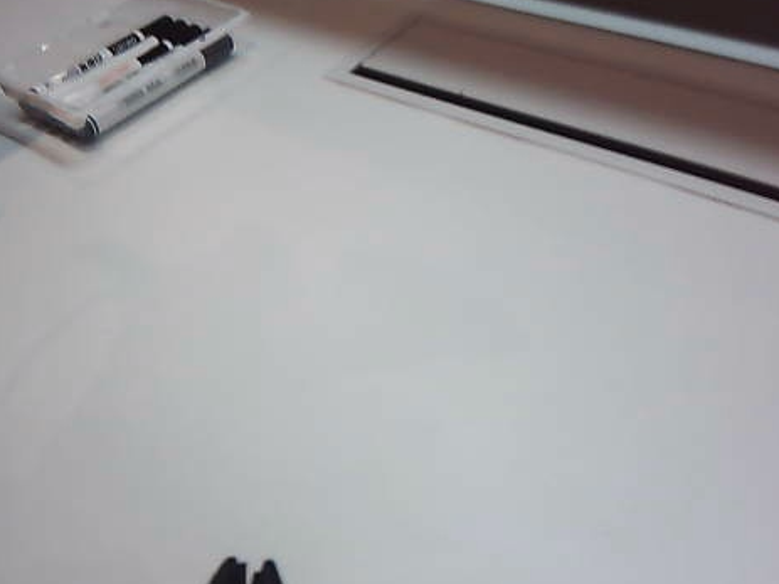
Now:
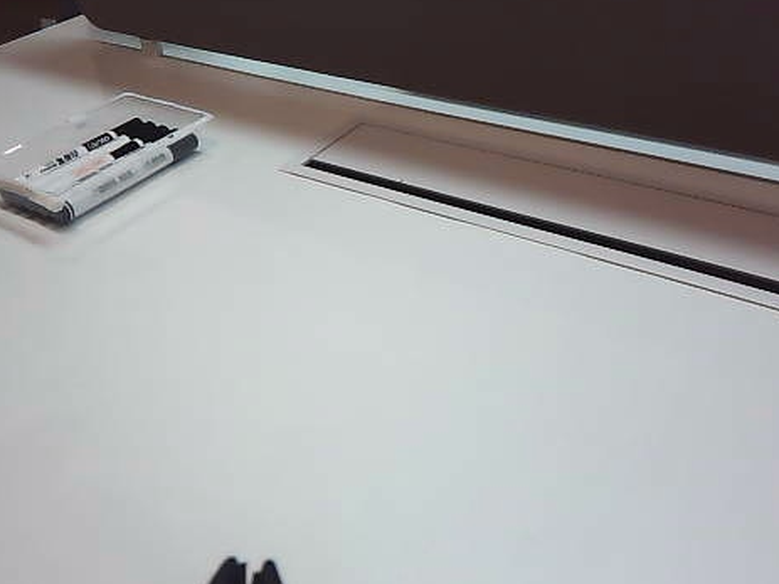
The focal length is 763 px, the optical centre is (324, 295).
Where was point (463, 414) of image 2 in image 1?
[527, 379]
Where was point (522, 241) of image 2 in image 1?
[599, 167]
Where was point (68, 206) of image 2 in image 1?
[91, 121]
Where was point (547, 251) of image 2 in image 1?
[628, 180]
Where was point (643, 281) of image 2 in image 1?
[741, 220]
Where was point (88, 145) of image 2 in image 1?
[113, 48]
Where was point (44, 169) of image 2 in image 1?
[66, 76]
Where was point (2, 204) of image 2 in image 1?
[22, 117]
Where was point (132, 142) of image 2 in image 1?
[160, 44]
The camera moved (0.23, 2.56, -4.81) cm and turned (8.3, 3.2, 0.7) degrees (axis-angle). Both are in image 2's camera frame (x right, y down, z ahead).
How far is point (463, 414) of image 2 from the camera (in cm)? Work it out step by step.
Same point in image 1: (527, 379)
Lens distortion: small
Corrected for the turn = (527, 379) rotated by (-8.3, -3.2, -0.7) degrees = (488, 489)
Parallax in y = 489 - 414 = 75 px
Pixels from centre = 489 - 295 = 194 px
Depth = (focal length * move down - pixels from centre * move ahead) / parallax = (763 * 2.56 - 194 * (-4.81)) / 75 = (1953.28 - (-933.14)) / 75 = 2886.42 / 75 = 38.5 cm
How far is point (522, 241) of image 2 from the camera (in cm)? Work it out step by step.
Same point in image 1: (599, 167)
Lens distortion: small
Corrected for the turn = (599, 167) rotated by (-8.3, -3.2, -0.7) degrees = (547, 277)
Parallax in y = 277 - 241 = 36 px
Pixels from centre = 277 - 295 = -18 px
Depth = (focal length * move down - pixels from centre * move ahead) / parallax = (763 * 2.56 - (-18) * (-4.81)) / 36 = (1953.28 - 86.58) / 36 = 1866.7 / 36 = 51.9 cm
